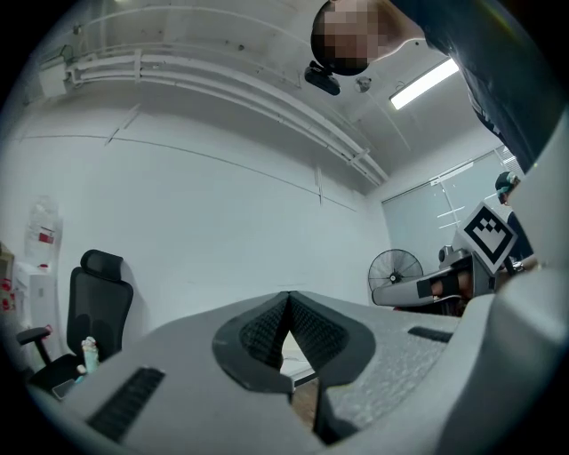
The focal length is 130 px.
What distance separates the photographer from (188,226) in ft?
2.916

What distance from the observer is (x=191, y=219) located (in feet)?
2.988

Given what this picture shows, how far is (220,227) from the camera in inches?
39.89

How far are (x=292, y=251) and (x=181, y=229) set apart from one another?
96.6 centimetres

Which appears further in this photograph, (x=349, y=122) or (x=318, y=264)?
(x=349, y=122)

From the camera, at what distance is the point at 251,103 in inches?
42.88

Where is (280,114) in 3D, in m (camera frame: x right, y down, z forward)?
(-0.053, -1.235, 1.226)

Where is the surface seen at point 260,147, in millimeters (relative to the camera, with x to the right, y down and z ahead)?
(-294, -956, 1471)

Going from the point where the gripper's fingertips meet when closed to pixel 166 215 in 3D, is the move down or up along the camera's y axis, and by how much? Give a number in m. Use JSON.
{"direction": "up", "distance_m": 0.133}

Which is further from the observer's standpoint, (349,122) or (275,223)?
(349,122)

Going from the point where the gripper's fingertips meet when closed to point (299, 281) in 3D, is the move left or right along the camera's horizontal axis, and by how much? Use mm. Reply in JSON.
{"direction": "right", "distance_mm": 126}

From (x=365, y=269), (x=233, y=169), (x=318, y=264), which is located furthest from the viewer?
(x=365, y=269)

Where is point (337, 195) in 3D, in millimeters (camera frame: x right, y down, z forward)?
(808, -483, 1978)

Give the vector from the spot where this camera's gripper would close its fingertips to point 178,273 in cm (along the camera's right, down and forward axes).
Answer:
(-76.0, 27.9, 65.9)

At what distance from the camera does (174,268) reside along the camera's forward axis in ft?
2.507

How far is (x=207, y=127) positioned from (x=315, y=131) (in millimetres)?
1249

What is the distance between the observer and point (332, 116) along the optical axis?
1.780 meters

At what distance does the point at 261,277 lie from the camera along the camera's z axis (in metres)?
1.072

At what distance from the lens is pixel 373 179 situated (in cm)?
212.5

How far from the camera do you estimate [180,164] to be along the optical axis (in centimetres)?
95.2

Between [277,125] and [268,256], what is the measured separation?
190.0 cm

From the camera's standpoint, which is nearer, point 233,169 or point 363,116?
point 233,169

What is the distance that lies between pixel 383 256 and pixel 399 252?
252 mm

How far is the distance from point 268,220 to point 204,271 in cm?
69.5

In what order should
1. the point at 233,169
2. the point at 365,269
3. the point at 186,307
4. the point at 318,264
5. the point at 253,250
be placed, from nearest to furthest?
the point at 186,307 < the point at 253,250 < the point at 233,169 < the point at 318,264 < the point at 365,269

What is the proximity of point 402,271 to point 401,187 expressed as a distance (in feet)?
4.705

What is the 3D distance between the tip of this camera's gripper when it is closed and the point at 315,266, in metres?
1.363
